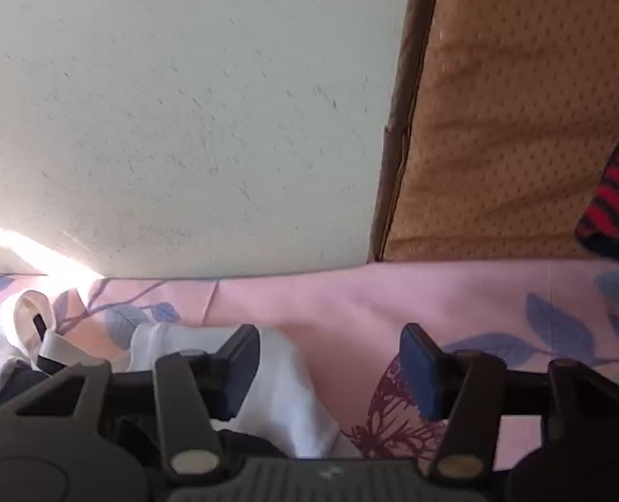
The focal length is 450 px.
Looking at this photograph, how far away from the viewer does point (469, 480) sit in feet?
0.174

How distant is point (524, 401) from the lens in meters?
0.079

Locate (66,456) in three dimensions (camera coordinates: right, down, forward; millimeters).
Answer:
(-36, 30, 54)

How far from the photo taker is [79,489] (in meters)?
0.048

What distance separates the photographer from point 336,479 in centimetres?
5.5

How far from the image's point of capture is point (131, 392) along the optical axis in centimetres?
8.0

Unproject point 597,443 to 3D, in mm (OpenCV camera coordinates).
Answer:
(42, 29, 52)

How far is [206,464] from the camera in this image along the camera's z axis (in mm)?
59

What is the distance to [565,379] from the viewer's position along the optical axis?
76 millimetres

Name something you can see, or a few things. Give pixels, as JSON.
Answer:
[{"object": "pink sheet", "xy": [368, 299]}, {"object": "brown padded board", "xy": [549, 83]}, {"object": "white garment", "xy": [290, 383]}, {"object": "black garment", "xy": [242, 443]}]

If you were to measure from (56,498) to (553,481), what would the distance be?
66 mm

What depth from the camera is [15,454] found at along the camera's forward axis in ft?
0.169
